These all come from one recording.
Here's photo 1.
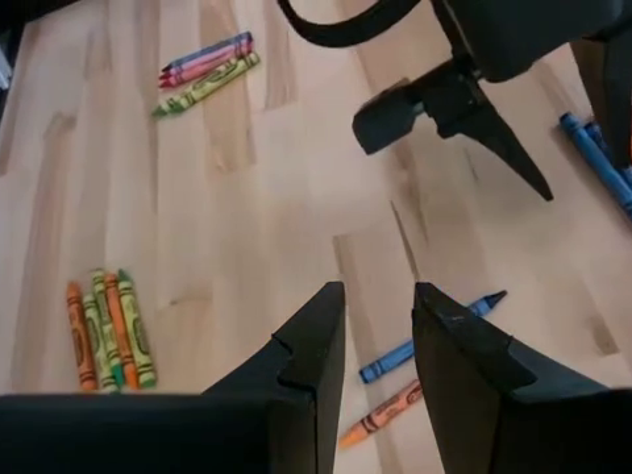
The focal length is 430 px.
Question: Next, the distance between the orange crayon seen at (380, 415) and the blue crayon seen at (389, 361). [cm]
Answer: 2.8 cm

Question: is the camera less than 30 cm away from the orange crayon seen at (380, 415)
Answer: yep

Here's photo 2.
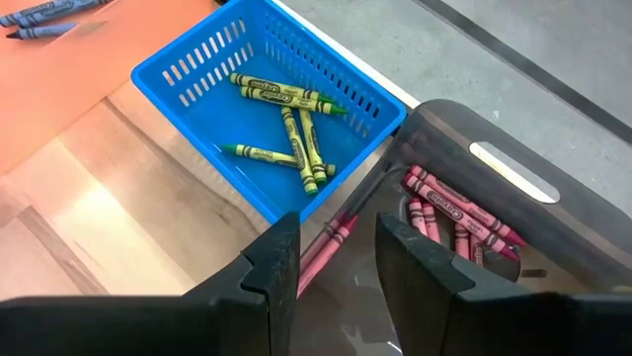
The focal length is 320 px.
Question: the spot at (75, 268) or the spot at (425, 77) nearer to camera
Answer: the spot at (75, 268)

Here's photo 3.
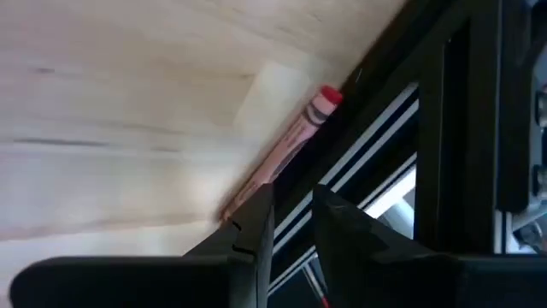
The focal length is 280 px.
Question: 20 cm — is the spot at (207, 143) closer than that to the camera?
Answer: yep

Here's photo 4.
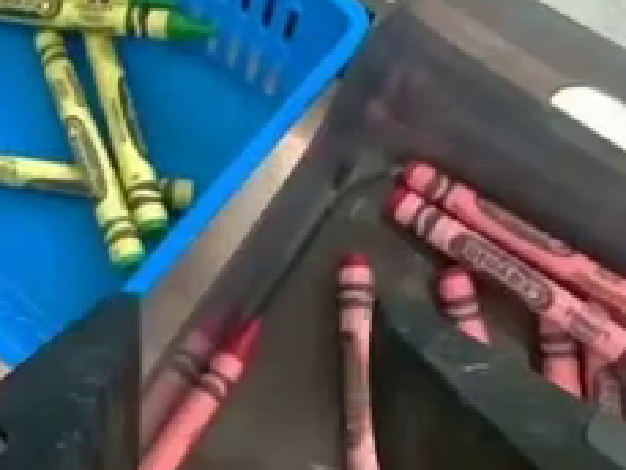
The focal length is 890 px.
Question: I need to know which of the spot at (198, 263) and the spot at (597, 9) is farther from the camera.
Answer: the spot at (597, 9)

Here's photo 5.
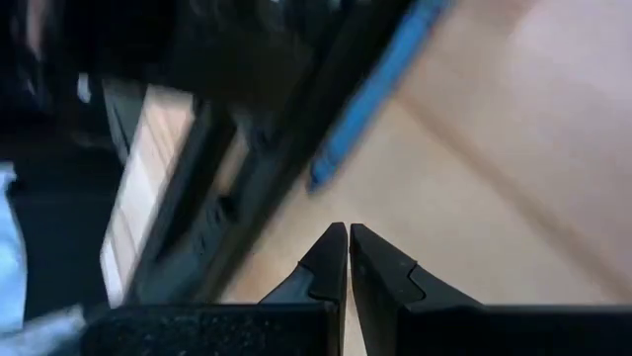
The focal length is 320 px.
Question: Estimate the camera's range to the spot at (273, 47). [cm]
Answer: 9.0 cm

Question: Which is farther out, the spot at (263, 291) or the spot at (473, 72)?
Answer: the spot at (263, 291)

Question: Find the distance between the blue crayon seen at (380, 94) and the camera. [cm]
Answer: 11.2 cm

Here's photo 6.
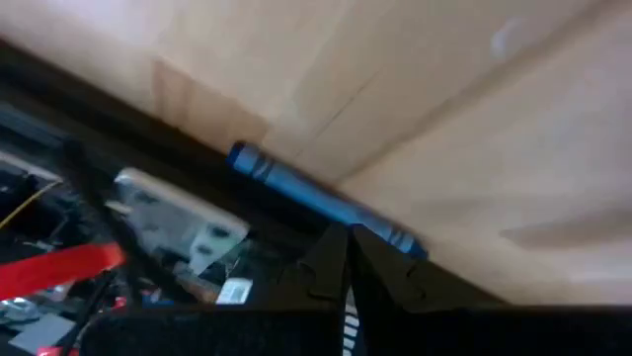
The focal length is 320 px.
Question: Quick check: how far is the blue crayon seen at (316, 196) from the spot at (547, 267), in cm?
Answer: 9.4 cm

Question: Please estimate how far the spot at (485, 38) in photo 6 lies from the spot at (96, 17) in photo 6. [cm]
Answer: 9.5 cm

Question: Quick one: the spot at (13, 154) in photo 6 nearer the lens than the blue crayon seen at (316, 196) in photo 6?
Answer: nope

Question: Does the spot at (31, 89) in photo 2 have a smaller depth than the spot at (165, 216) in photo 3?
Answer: nope

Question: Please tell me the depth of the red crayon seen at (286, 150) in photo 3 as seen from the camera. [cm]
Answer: 11.4 cm

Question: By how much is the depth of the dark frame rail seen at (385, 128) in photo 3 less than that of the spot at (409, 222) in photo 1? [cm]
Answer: 15.6 cm

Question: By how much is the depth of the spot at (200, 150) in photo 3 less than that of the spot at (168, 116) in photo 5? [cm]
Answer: 14.8 cm

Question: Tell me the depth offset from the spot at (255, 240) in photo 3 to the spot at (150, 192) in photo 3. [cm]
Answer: 4.1 cm

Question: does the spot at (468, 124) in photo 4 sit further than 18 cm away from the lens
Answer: yep

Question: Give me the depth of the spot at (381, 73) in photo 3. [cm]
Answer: 10.0 cm

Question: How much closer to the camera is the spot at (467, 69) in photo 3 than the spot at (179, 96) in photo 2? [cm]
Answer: 16.8 cm

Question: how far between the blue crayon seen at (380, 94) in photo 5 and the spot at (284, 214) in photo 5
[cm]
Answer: 7.3 cm

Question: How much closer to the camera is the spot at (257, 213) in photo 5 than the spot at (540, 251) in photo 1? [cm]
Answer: 8.8 cm

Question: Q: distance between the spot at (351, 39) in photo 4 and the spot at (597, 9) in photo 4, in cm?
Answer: 116.1 cm

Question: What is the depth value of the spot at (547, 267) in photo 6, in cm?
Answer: 12.3 cm

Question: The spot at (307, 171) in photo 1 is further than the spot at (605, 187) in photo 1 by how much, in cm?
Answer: 7.4 cm

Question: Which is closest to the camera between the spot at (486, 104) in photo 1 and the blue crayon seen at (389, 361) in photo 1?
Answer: the spot at (486, 104) in photo 1

